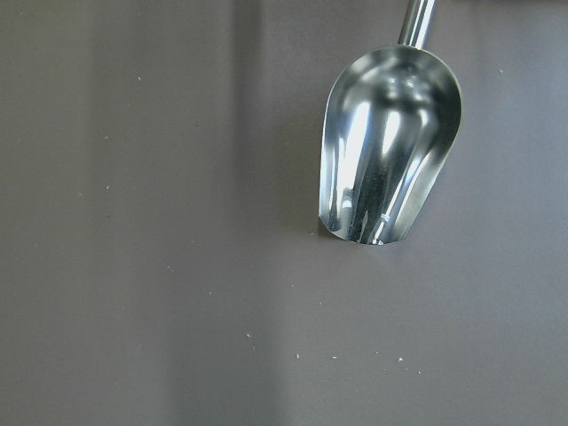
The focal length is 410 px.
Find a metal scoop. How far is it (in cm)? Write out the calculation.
Position in the image: (393, 113)
Edges: (380, 244), (400, 34)
Apparent size = √((400 − 380)² + (244 − 34)²) = 211 px
Actual size ≈ 15.7 cm
Distance from the camera = focal length × actual size ÷ apparent size = 410 × 15.7 ÷ 211 = 30.5 cm
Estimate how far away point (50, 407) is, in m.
0.33
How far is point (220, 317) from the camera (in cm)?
33.3
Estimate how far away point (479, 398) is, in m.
0.32
